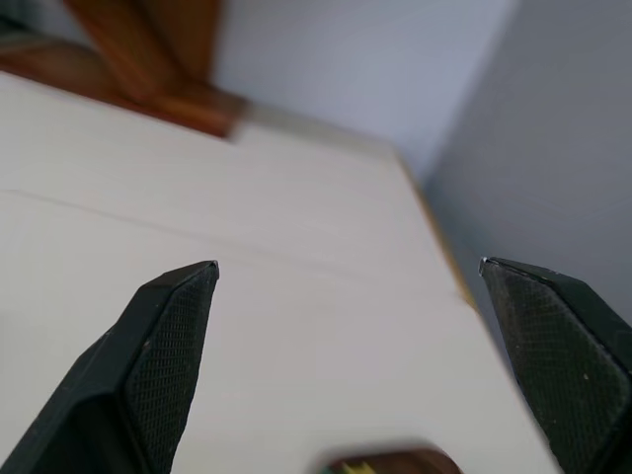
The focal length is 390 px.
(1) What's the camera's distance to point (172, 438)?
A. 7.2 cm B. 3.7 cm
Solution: A. 7.2 cm
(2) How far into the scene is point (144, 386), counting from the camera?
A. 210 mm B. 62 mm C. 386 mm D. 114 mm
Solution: B. 62 mm
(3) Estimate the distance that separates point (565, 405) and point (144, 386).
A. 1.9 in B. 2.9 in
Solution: B. 2.9 in
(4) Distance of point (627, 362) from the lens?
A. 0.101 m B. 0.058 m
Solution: B. 0.058 m
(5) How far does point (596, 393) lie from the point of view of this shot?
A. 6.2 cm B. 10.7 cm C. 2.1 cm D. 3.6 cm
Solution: A. 6.2 cm
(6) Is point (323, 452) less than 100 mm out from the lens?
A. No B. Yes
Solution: A. No
